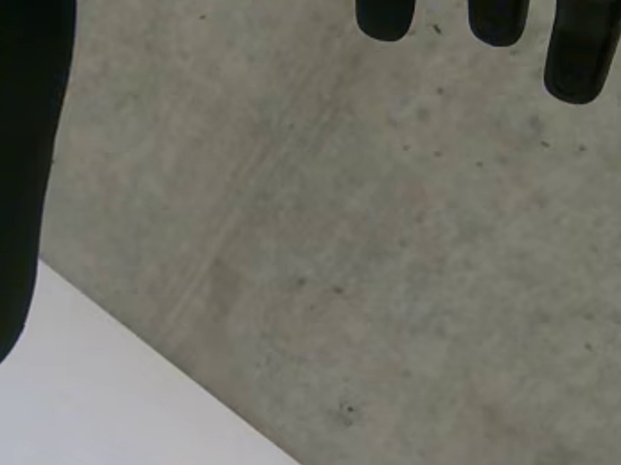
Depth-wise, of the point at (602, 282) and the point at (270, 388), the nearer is the point at (602, 282).
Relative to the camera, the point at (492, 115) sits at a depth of 25.7 in.
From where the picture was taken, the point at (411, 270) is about 26.6 in away.
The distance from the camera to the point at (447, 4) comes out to 26.2 in.
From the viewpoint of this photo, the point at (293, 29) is 28.1 in away.
